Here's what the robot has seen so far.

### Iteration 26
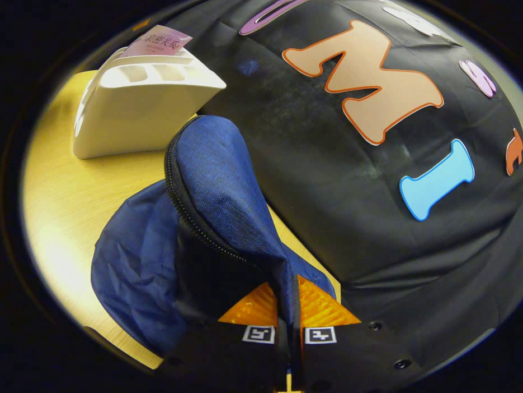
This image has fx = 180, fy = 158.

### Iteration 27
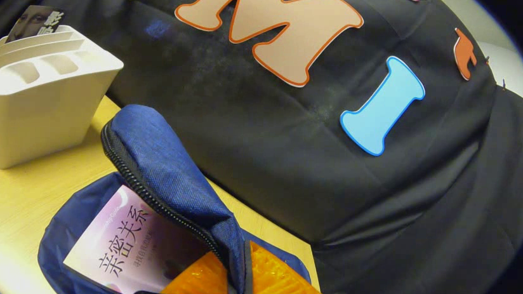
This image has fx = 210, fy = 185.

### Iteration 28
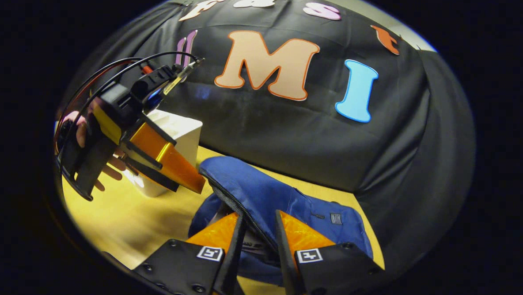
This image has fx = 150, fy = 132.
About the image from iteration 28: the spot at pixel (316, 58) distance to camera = 41 cm
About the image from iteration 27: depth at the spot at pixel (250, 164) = 51 cm
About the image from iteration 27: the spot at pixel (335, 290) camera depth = 63 cm
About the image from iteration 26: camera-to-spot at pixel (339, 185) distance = 43 cm
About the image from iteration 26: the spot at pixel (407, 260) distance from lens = 41 cm
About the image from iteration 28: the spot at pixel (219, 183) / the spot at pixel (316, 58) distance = 57 cm
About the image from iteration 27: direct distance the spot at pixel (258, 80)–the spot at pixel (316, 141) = 21 cm
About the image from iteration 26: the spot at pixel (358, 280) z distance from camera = 51 cm
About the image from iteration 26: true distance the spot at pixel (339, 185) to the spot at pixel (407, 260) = 39 cm
